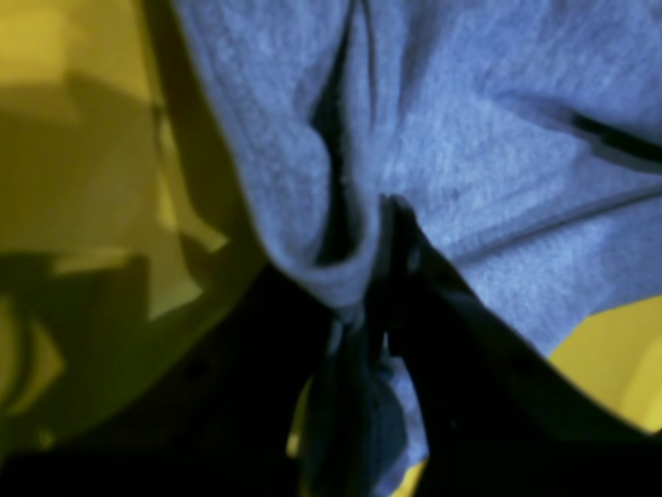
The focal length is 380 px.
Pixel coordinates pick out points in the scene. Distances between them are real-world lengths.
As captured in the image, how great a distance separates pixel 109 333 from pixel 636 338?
0.758 feet

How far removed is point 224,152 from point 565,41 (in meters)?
0.13

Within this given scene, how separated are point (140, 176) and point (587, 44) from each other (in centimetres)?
16.3

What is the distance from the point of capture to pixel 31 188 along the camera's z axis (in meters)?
0.09

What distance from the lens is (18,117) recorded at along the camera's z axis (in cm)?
9.1

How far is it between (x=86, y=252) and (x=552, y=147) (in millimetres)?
163

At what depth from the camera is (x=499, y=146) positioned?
0.441 ft

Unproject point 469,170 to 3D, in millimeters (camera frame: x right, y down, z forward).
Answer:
(49, -27, 129)

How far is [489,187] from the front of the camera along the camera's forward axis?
134 millimetres

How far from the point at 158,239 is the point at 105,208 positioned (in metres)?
0.01

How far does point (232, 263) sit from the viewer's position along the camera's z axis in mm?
106

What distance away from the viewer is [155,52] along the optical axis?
0.10m

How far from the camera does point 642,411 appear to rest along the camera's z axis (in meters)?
0.19

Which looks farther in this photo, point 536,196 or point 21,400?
point 536,196

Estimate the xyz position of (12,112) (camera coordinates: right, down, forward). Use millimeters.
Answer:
(-72, -31, 90)

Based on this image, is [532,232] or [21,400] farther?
[532,232]

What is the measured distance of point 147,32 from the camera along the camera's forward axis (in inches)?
3.78

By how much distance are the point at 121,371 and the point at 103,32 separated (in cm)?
8.4

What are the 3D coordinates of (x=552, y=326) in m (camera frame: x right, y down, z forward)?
(0.089, 0.031, 0.143)

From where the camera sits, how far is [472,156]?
0.13 meters
